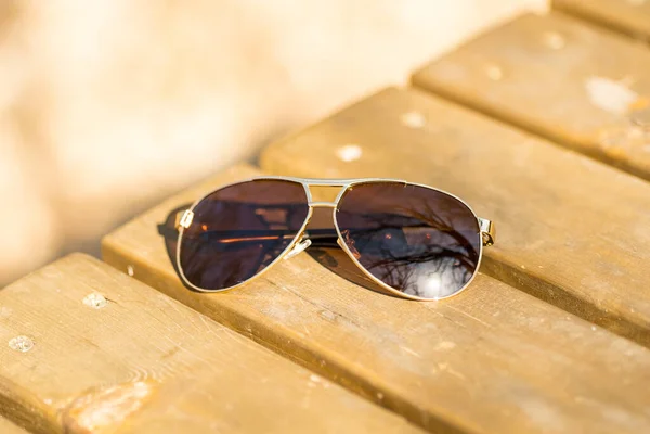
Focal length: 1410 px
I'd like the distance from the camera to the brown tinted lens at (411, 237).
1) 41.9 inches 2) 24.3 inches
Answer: 2) 24.3 inches
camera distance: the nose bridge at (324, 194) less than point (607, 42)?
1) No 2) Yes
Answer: 2) Yes
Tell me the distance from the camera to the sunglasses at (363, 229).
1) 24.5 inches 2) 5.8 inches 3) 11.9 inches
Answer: 1) 24.5 inches
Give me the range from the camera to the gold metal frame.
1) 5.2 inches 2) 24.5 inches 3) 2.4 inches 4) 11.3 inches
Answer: 2) 24.5 inches
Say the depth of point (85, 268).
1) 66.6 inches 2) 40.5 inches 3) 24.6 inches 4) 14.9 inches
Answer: 3) 24.6 inches
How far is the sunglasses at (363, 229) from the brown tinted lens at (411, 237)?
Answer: 0.8 inches
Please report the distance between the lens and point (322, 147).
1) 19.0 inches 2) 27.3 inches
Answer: 2) 27.3 inches
